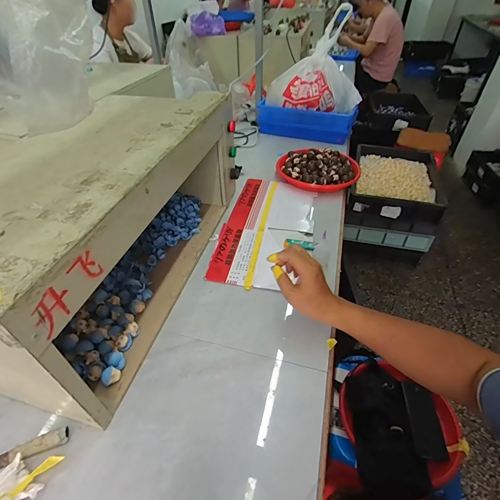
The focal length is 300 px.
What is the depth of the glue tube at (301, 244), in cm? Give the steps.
Edge pixels: (284, 242), (315, 247)
Real size ≈ 7.5 cm
Size in pixels = √((315 − 284)² + (247 − 242)²) = 31 px
Distance = focal length × real size / size in pixels = 300 × 7.5 / 31 = 72.6 cm
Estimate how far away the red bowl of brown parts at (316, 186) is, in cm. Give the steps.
Edge pixels: (275, 164), (359, 177)
Real size ≈ 26.6 cm
Size in pixels = √((359 − 275)² + (177 − 164)²) = 85 px
Distance = focal length × real size / size in pixels = 300 × 26.6 / 85 = 93.9 cm
